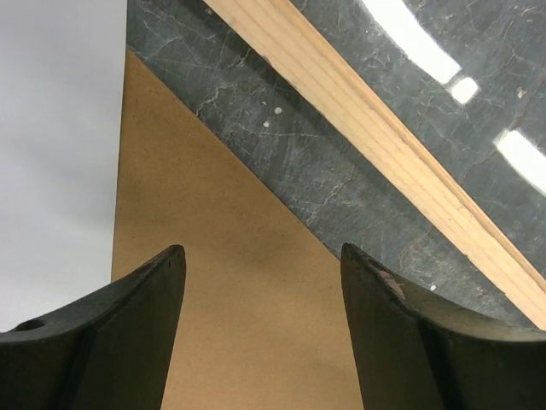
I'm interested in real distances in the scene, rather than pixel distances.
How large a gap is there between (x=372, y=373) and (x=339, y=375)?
0.439 feet

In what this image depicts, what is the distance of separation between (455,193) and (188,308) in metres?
0.141

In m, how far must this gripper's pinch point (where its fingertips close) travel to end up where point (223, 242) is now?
0.033

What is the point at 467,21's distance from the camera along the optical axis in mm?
142

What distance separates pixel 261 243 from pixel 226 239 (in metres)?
0.017

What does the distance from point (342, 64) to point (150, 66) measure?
74 mm

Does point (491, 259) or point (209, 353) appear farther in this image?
point (209, 353)

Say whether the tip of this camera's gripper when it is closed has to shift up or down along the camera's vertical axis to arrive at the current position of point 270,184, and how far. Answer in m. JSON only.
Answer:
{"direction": "up", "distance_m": 0.028}

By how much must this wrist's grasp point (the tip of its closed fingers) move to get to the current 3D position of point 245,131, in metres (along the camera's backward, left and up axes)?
(-0.005, 0.007, 0.050)

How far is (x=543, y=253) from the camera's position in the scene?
7.89 inches

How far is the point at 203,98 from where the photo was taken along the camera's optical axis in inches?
5.76

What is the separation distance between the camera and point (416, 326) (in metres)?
0.074

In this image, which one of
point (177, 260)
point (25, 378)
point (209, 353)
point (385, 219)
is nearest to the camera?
point (25, 378)

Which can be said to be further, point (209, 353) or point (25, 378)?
point (209, 353)

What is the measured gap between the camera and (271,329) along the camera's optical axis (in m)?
0.205

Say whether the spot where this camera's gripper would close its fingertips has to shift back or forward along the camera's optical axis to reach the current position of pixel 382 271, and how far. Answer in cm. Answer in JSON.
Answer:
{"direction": "back", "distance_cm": 3.8}

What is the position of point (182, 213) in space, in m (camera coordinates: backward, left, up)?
(-0.167, 0.041, -0.004)

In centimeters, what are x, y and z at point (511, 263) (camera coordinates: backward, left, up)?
(-17.6, -11.3, -2.8)

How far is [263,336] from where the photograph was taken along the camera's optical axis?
0.206 meters

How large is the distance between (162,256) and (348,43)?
10.5 cm

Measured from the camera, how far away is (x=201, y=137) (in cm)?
15.1

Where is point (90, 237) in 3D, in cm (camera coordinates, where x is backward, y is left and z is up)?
(-16.7, 8.4, -1.5)

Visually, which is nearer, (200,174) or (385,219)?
(200,174)

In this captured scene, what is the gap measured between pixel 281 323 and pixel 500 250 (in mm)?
114

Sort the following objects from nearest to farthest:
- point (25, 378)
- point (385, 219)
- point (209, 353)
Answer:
point (25, 378) < point (385, 219) < point (209, 353)

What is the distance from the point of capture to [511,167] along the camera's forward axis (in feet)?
0.571

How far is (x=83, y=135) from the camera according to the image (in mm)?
145
